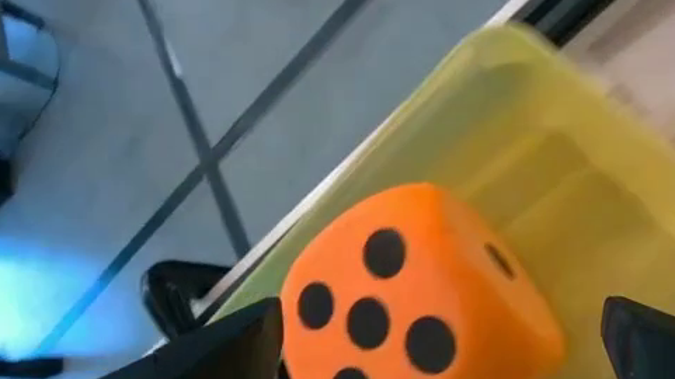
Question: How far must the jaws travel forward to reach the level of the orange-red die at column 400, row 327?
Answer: 0.023 meters

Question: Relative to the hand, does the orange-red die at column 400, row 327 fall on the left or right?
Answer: left

